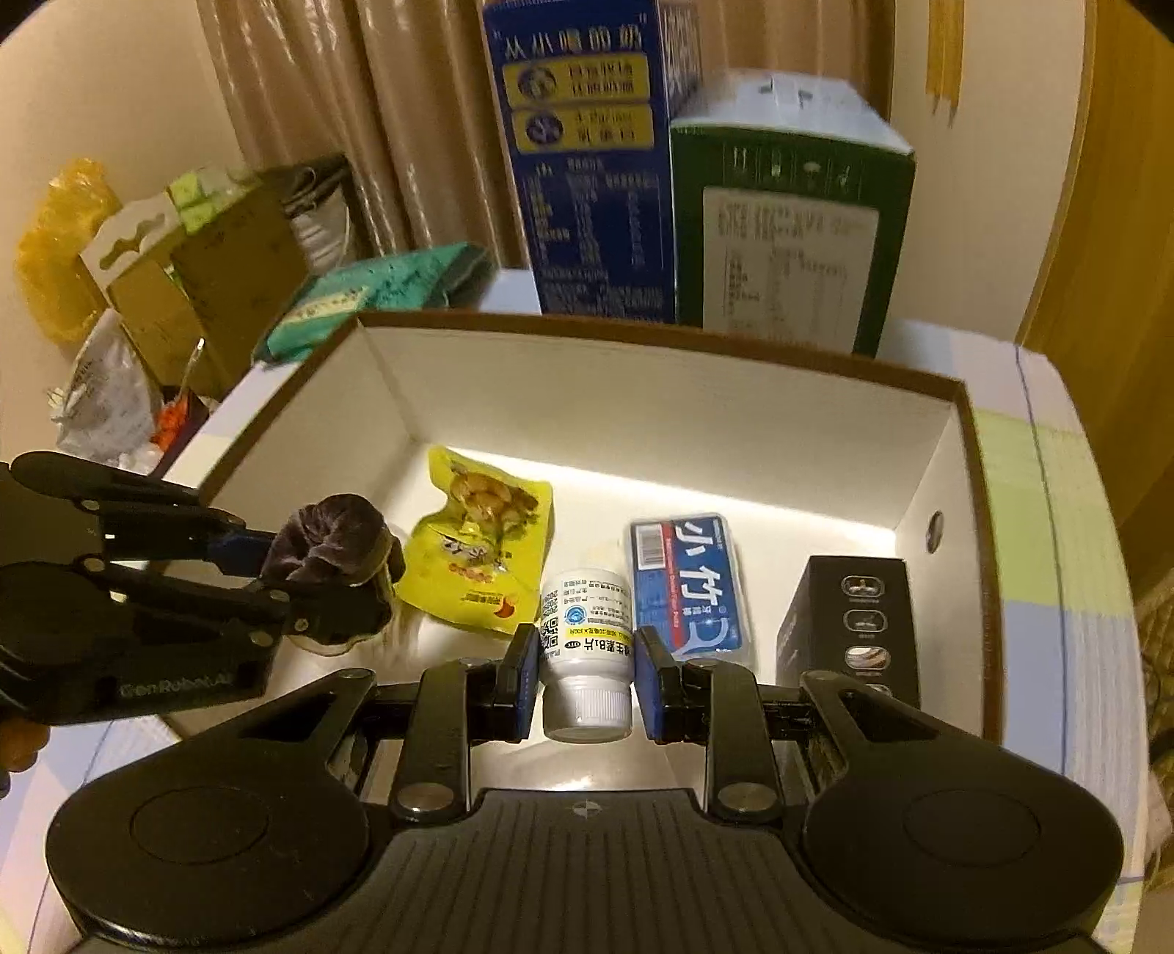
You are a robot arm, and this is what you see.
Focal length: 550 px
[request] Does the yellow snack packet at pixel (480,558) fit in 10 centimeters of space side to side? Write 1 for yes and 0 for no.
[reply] 1
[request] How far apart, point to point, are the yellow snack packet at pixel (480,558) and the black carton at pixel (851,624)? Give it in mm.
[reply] about 195 millimeters
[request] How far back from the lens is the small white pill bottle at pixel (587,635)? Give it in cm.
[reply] about 13 centimeters
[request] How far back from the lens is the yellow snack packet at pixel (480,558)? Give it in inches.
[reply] about 12 inches
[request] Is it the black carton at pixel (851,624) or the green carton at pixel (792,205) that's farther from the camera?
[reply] the green carton
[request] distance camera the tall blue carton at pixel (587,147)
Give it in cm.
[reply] about 25 centimeters
